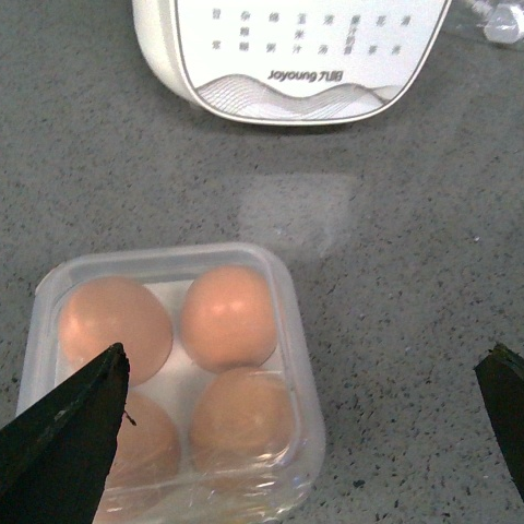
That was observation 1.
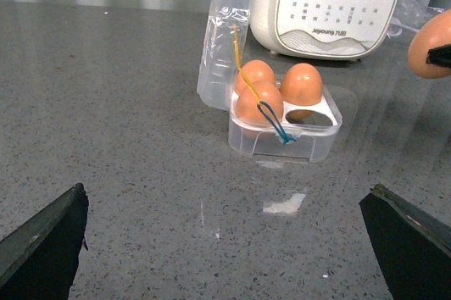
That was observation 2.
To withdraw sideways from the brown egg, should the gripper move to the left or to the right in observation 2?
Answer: Left
